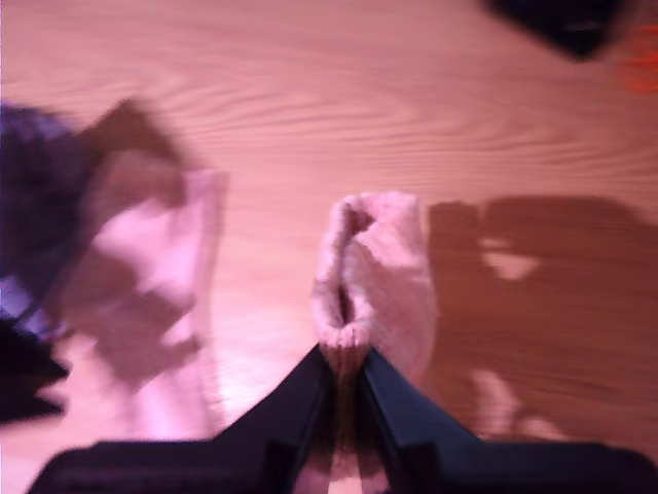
Of the fluffy pale pink sock seen at column 376, row 257 and the point at column 510, row 80, which has the smaller depth?
1: the fluffy pale pink sock seen at column 376, row 257
2: the point at column 510, row 80
1
Can you tell how far the point at column 208, row 110 is from the camera?
1: 24.0 cm
2: 34.7 cm
2
Is it more than 60 cm from the camera to the point at column 138, row 223?
1: Yes
2: No
2
Depth of the point at column 587, row 182 from the viewer?
1: 151.5 cm
2: 15.2 cm
3: 70.4 cm
4: 32.7 cm
4
